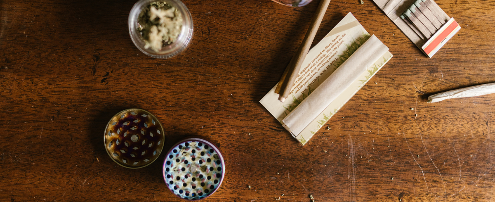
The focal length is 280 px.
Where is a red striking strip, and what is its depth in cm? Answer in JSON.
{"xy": [441, 37], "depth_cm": 24.6}
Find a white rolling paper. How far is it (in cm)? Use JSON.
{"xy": [334, 85], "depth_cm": 24.0}
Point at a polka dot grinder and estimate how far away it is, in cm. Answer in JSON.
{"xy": [134, 138], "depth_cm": 23.4}
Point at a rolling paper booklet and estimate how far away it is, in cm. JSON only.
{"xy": [321, 72], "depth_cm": 24.8}
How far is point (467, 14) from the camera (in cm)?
24.8
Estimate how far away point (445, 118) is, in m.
0.254
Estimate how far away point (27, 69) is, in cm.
24.2
